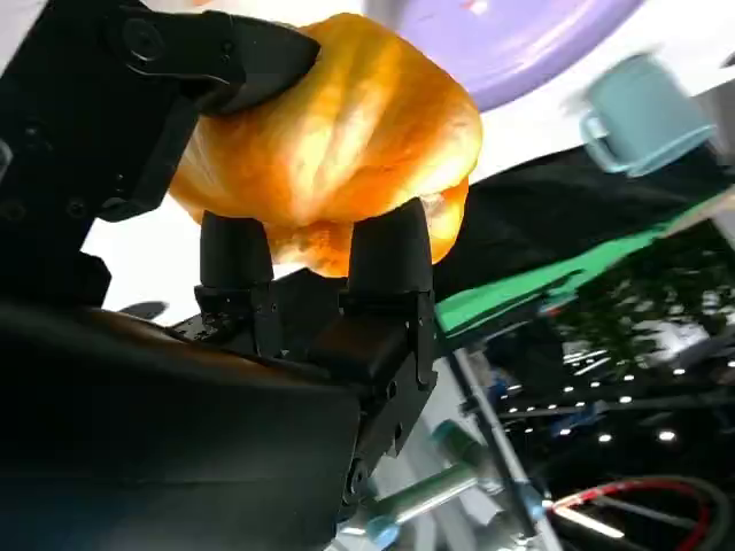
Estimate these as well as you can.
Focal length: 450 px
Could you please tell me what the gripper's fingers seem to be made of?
The black fingers look like they are made of plastic or rubber, possibly with some metal parts.
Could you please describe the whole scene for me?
A black robotic gripper is holding an orange-brown item that looks like bread, above a white surface with a purple plate and a light blue-green mug. The view is tilted, and beyond the table there is a strip of green, some foliage and a dark area dotted with bright lights.
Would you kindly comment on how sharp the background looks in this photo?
The background is rather blurry, while the gripper in the foreground is clearer.
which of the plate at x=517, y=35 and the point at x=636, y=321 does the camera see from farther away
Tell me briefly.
It's the point at x=636, y=321.
